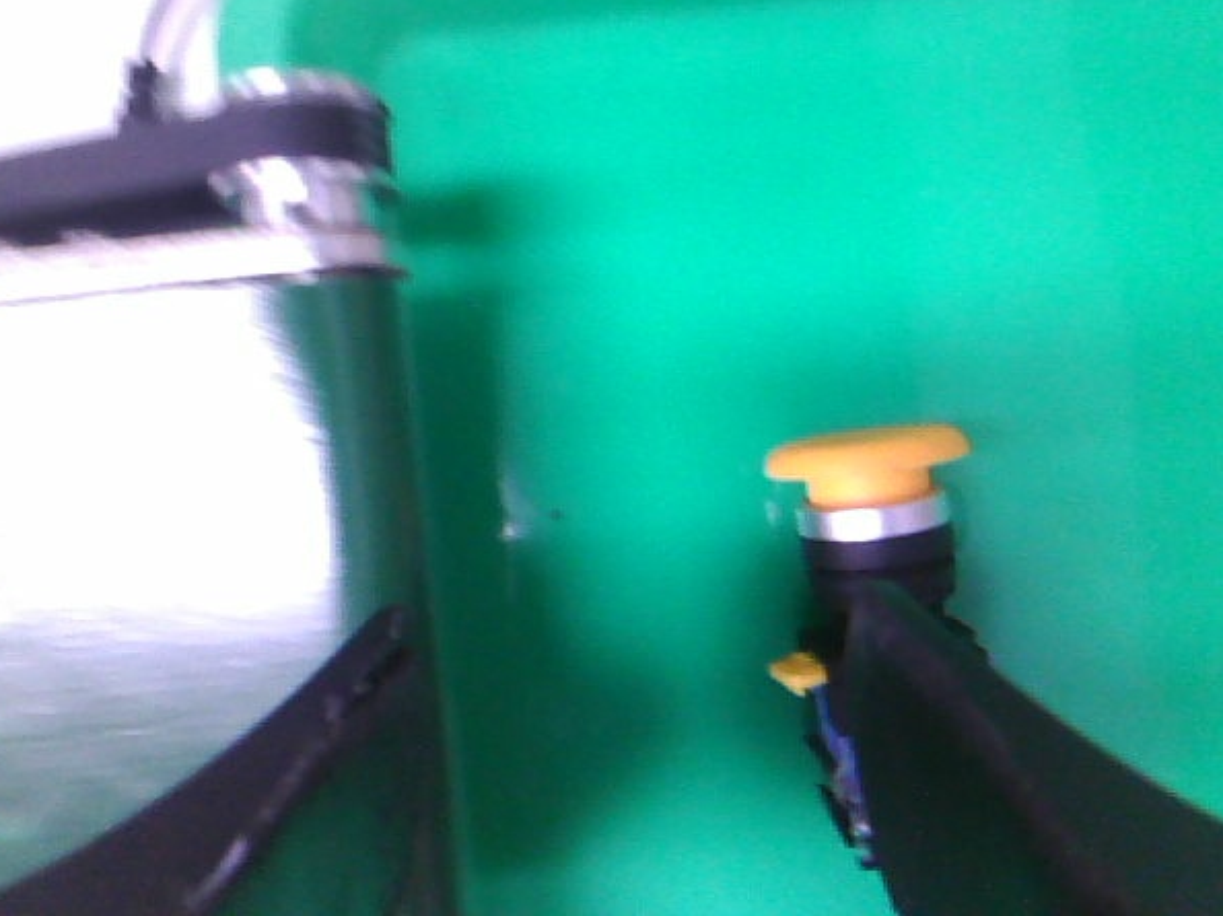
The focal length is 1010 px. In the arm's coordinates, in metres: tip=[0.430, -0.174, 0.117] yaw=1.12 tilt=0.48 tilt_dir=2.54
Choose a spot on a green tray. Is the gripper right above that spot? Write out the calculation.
Green tray: pixel (748, 186)
Where the gripper would land: (611, 601)
Error right in the picture: about 0.032 m
Error up in the picture: about 0.089 m
Picture right, in the arm's axes = (cos(yaw), sin(yaw)) = (cos(1.12), sin(1.12)) = (0.436, 0.900)
Picture up, in the arm's axes = (-sin(yaw), cos(yaw)) = (-0.900, 0.436)
Move = error right * picture right + error up * picture up = 0.032 * (0.436, 0.900) + 0.089 * (-0.900, 0.436) = (-0.066, 0.068) m
Goal = tip + move = (0.430, -0.174) + (-0.066, 0.068) = (0.364, -0.106) m
Distance to move = sqrt((-0.066)^2 + 0.068^2) = 0.095 m
Lined up (within 0.02 m)? 0.095 >= 0.02, so no
